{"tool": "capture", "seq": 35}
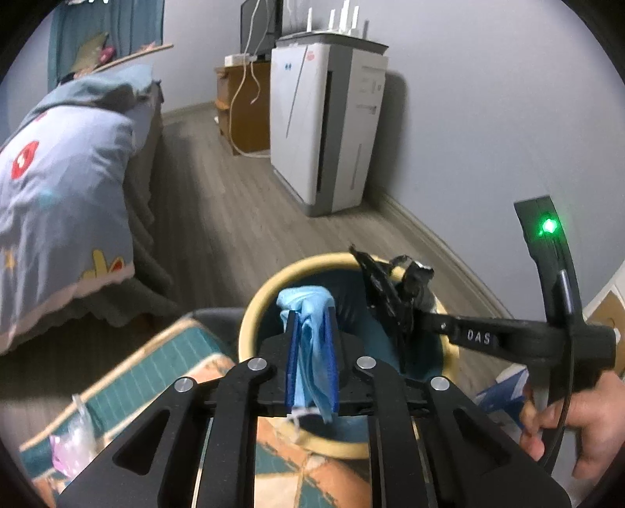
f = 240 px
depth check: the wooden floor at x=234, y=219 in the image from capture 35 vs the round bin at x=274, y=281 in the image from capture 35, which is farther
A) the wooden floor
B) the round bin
A) the wooden floor
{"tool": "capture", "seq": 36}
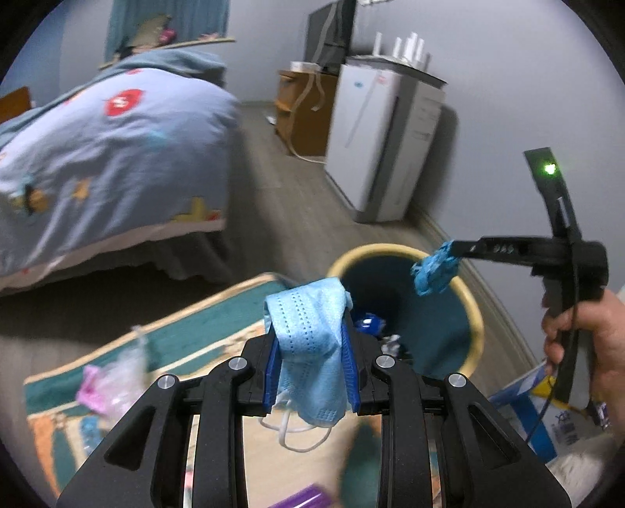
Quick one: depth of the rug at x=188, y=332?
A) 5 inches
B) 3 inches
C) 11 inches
C) 11 inches
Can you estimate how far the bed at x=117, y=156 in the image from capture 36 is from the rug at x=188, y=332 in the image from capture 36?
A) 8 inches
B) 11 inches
B) 11 inches
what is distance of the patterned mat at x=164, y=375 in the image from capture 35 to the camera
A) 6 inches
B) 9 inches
B) 9 inches
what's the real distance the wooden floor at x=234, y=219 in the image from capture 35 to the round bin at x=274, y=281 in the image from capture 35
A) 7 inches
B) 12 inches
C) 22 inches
C) 22 inches
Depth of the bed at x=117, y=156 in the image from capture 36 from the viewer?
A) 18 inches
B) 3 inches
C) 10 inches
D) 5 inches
C) 10 inches
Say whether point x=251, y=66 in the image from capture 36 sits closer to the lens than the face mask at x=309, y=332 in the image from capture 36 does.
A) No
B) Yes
A) No
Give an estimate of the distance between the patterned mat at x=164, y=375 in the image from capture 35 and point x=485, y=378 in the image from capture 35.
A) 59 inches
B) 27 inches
B) 27 inches
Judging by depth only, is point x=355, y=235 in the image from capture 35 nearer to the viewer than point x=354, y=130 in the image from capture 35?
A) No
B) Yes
A) No
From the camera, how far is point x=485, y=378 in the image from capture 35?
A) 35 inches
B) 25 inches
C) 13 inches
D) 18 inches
D) 18 inches
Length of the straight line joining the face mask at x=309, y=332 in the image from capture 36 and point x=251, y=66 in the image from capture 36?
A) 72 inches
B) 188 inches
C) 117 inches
C) 117 inches
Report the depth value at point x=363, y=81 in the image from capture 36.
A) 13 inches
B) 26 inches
B) 26 inches
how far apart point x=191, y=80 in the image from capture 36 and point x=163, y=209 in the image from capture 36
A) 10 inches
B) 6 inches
A) 10 inches
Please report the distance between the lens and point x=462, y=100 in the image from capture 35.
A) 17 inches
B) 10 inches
A) 17 inches
